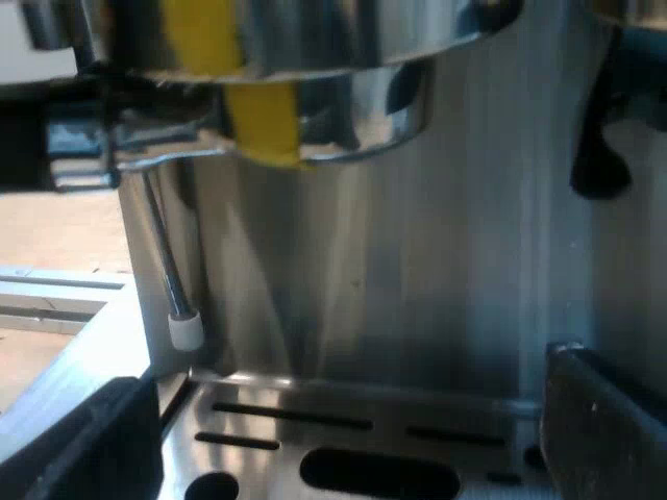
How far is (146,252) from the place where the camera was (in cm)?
25.6

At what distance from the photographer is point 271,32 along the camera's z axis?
0.105 meters

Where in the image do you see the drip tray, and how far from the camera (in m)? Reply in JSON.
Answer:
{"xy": [344, 417], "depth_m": 0.249}

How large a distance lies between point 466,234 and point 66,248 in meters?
0.404

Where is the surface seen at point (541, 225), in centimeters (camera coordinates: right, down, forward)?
(6.7, -1.2, 21.5)

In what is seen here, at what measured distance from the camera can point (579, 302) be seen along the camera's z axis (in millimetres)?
224

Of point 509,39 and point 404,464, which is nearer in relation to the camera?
point 509,39

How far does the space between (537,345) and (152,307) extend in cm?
15.7

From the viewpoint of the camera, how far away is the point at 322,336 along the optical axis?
0.842 ft

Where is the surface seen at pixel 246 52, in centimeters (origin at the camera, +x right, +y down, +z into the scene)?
(-1.6, -3.5, 10.6)

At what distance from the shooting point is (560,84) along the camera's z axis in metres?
0.193

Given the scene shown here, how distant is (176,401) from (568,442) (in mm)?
203

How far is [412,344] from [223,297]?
7.8cm

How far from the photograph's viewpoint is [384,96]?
0.453 feet

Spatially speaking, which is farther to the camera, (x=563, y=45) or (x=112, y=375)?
(x=112, y=375)

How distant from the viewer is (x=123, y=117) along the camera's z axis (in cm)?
14.5

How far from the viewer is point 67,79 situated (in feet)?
0.486
